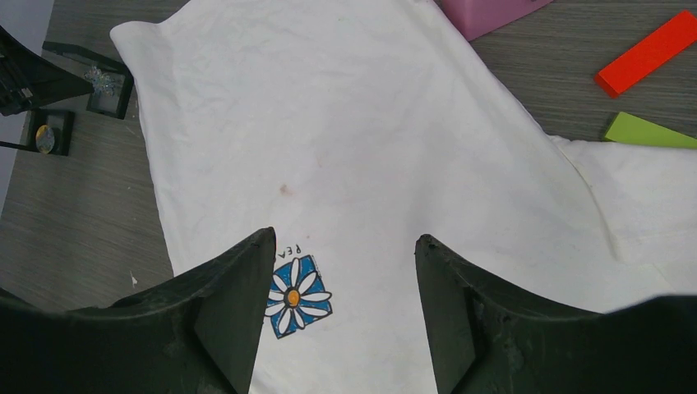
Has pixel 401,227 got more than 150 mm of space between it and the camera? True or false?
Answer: True.
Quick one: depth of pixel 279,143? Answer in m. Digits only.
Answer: 0.412
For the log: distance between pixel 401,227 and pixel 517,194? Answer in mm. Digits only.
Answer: 111
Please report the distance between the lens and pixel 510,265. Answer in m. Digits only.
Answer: 0.319
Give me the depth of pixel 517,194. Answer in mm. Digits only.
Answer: 321
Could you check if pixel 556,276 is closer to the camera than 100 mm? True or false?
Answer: False.
